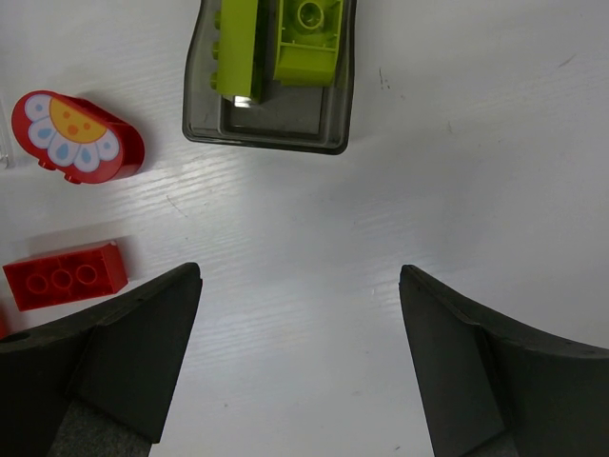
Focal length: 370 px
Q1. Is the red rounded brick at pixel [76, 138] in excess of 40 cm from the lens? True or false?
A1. false

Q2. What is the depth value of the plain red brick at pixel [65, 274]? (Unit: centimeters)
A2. 23.6 cm

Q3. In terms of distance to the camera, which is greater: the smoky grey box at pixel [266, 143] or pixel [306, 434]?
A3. pixel [306, 434]

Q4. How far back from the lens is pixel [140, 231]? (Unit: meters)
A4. 0.252 m

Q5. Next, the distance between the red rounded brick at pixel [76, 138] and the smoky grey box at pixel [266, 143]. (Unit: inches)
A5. 4.2 in

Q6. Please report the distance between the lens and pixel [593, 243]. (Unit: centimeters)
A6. 27.0 cm

